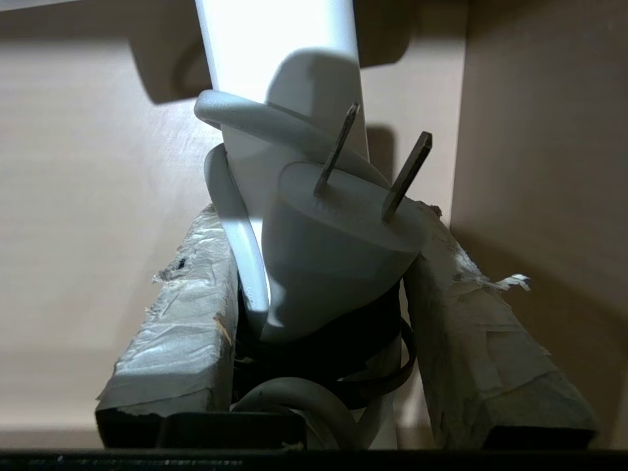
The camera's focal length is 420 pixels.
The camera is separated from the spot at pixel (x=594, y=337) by 0.129 m.
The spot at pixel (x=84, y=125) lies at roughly 0.200 m from the camera.
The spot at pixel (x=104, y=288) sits 0.216 m from the camera.
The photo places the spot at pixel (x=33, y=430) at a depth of 0.225 m.
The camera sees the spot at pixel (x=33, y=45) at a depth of 0.190 m.
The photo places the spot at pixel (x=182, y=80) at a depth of 0.200 m.
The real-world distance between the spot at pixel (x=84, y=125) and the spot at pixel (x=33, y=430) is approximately 0.171 m.
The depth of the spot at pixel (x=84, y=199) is 0.206 m.
